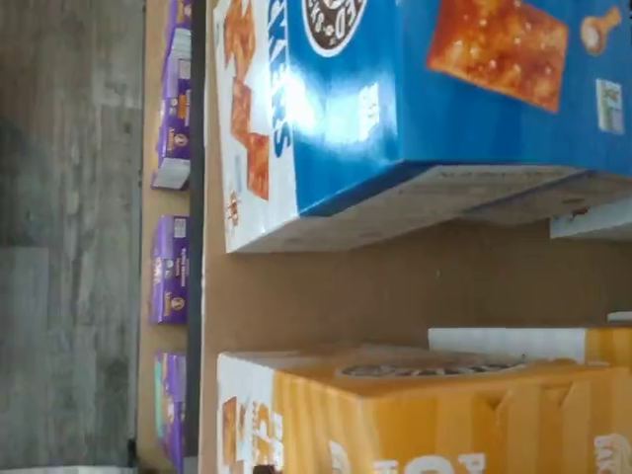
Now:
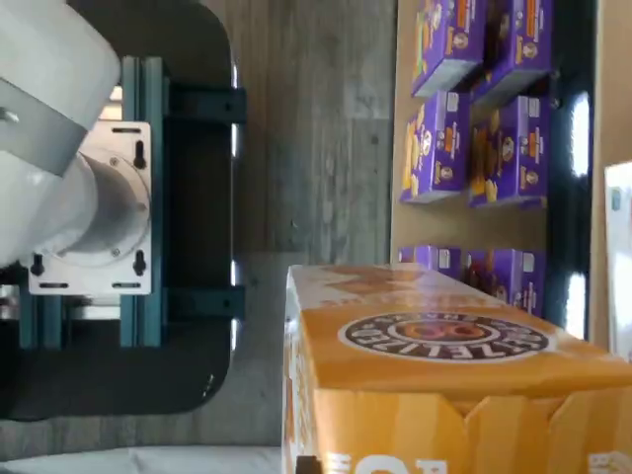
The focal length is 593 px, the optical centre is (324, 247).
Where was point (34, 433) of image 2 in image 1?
out of view
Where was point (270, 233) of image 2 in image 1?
[0, 226]
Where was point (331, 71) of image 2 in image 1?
[77, 55]
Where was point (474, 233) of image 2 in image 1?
hidden
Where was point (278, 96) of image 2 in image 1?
[14, 76]
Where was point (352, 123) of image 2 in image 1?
[101, 109]
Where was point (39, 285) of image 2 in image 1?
out of view
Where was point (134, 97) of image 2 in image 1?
out of view
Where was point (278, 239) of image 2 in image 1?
[11, 232]
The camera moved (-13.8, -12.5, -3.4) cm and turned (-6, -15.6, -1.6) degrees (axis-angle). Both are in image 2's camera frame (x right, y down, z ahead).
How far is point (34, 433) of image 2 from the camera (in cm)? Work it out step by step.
Same point in image 1: out of view, so can't triangulate
Estimated depth ≈ 103.1 cm
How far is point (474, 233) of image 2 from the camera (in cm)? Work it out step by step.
Same point in image 1: hidden, so can't triangulate
Estimated depth ≈ 103.7 cm
